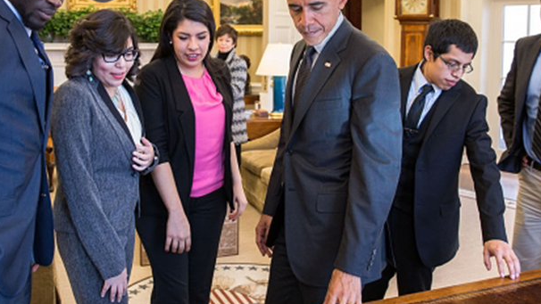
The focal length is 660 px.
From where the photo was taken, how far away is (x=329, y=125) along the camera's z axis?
2.17 m

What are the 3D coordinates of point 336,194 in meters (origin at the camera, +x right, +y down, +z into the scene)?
(0.22, 0.14, 2.19)

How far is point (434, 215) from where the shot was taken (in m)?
2.74

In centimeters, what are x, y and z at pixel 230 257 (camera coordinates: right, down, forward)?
(-31, 82, 511)

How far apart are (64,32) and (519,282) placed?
8793 millimetres

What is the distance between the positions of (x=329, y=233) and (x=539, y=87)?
1.52m

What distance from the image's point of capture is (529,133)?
123 inches

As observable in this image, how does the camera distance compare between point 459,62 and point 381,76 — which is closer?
point 381,76

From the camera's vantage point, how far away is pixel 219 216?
2.93 metres

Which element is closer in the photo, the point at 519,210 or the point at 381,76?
the point at 381,76

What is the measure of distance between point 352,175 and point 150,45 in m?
8.39

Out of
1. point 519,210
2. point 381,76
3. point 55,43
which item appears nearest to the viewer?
point 381,76

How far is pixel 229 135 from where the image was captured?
2.93 metres

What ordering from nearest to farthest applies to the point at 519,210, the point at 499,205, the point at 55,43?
the point at 499,205 → the point at 519,210 → the point at 55,43

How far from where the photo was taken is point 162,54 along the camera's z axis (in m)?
2.78

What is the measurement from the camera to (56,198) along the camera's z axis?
2300 mm

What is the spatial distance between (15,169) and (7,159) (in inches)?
1.4

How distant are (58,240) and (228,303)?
204 cm

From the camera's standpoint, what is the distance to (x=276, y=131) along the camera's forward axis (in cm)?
742

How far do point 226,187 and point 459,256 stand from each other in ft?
8.85

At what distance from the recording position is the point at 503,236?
93.9 inches

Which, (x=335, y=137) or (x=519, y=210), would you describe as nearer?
(x=335, y=137)

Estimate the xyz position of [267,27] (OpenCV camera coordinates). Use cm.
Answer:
(-5, -195, 1019)
